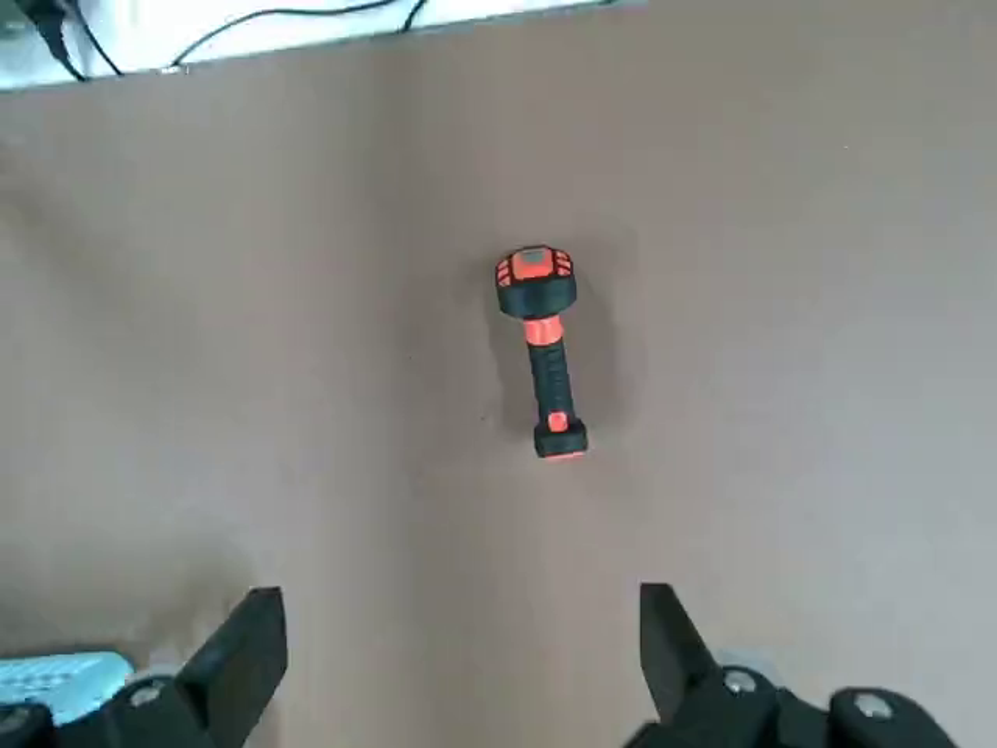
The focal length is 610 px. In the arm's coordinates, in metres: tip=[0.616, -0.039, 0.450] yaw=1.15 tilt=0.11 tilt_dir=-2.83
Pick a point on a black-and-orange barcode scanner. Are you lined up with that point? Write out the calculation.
Black-and-orange barcode scanner: at (535, 276)
Spot straight below the gripper: (526, 416)
Error right in the picture ≈ 0.010 m
Error up in the picture ≈ 0.126 m
Picture right, in the arm's axes = (cos(yaw), sin(yaw)) = (cos(1.15), sin(1.15)) = (0.408, 0.913)
Picture up, in the arm's axes = (-sin(yaw), cos(yaw)) = (-0.913, 0.408)
Move = error right × picture right + error up × picture up = 0.010 × (0.408, 0.913) + 0.126 × (-0.913, 0.408) = (-0.111, 0.061) m
Goal = tip + move = (0.616, -0.039) + (-0.111, 0.061) = (0.505, 0.022) m
Distance to move = √((-0.111)² + 0.061²) = 0.127 m
Lined up (within 0.02 m)? 0.127 ≥ 0.02, so no
